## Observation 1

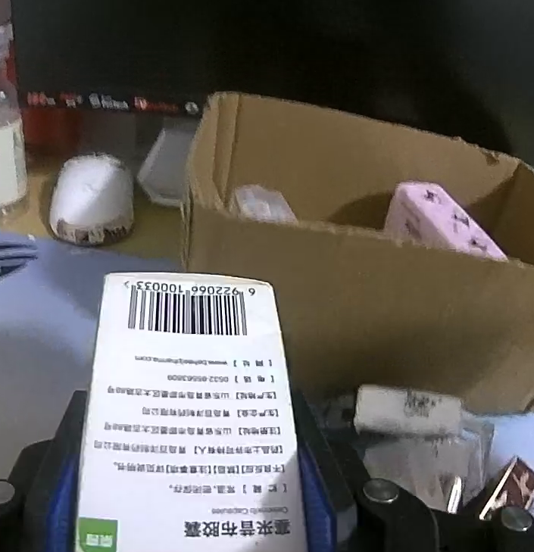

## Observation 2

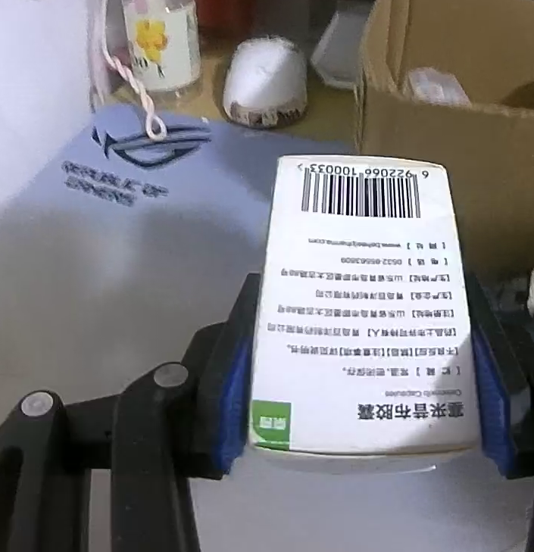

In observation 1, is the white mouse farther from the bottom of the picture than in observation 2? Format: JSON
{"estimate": "no"}
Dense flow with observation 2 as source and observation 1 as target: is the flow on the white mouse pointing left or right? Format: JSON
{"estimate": "left"}
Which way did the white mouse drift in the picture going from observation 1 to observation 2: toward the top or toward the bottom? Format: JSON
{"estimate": "toward the top"}
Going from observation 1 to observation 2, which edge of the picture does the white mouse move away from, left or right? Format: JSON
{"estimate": "left"}
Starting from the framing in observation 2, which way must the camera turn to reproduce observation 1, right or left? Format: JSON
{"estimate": "right"}
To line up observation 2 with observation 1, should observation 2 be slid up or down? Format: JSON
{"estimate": "down"}
